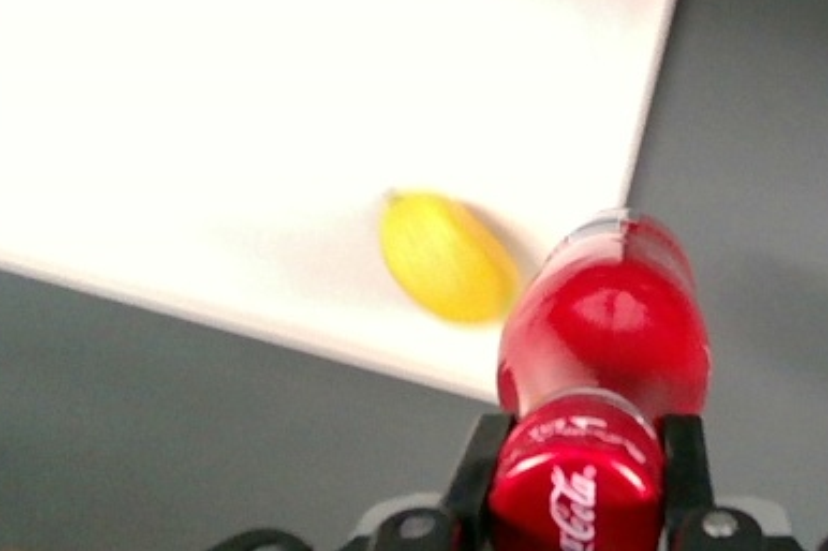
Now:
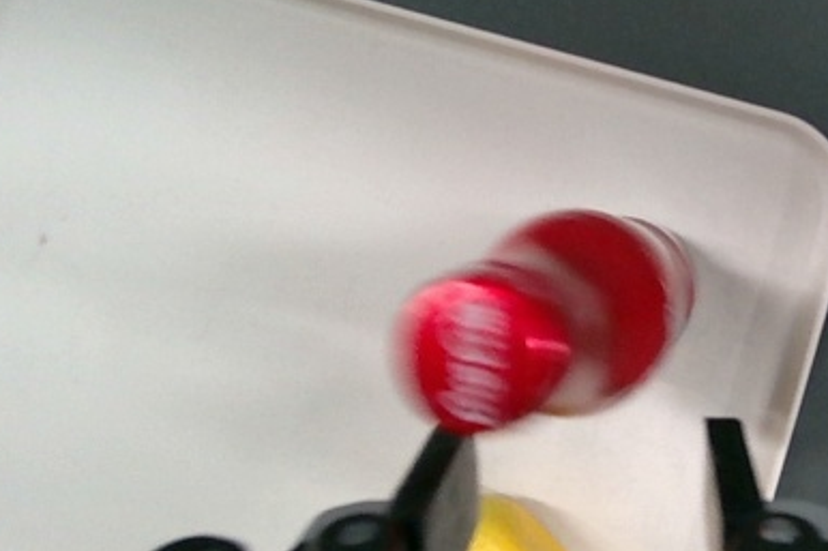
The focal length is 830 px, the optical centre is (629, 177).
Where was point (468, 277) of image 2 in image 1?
moved
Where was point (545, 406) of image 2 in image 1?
moved
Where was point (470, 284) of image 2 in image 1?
moved
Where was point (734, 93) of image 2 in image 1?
out of view
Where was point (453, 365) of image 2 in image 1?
moved
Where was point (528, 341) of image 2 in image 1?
moved
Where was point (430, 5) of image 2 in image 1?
out of view
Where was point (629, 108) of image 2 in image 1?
out of view
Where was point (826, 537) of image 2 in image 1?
on the gripper
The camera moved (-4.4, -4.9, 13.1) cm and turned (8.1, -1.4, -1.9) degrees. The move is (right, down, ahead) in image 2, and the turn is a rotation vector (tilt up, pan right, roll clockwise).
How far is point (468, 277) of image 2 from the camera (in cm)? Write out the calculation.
In image 1: it moved, so can't triangulate
Depth by eye ≈ 14.8 cm
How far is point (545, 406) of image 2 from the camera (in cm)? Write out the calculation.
In image 1: it moved, so can't triangulate
Depth by eye ≈ 15.1 cm
